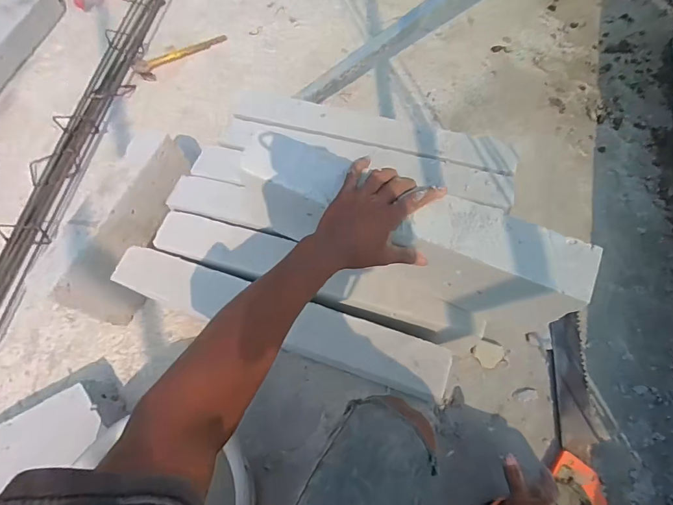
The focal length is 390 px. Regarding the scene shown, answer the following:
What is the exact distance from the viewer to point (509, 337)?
79.1cm

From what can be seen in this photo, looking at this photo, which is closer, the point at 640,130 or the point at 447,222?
the point at 447,222

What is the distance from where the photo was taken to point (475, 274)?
488mm

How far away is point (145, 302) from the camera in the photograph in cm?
92.1

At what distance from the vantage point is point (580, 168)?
98.1 centimetres

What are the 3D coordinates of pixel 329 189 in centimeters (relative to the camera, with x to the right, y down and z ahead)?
(-0.7, -8.2, 51.9)

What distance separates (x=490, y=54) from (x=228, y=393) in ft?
4.27

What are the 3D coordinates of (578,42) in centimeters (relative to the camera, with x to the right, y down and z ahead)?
(78.5, -67.9, 119.6)

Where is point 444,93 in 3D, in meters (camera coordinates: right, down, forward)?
(0.329, -0.477, 1.151)

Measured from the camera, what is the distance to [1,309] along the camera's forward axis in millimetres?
977

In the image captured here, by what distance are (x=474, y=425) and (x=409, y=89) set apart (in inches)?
35.60

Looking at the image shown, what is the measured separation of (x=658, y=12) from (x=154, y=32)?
1673mm

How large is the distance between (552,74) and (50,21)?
168.2cm

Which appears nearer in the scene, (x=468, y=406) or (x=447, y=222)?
(x=447, y=222)

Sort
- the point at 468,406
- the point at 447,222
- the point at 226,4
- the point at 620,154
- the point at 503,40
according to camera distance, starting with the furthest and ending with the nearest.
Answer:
1. the point at 226,4
2. the point at 503,40
3. the point at 620,154
4. the point at 468,406
5. the point at 447,222

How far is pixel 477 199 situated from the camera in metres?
0.73

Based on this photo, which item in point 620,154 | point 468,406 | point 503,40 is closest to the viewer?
point 468,406

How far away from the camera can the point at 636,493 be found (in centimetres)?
65.8

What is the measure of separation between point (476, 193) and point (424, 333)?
11.33 inches

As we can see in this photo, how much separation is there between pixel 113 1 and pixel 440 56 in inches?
46.62

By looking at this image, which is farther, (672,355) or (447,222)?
(672,355)

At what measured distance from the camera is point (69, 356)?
0.92 m

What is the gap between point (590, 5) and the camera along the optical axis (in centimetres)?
127.4
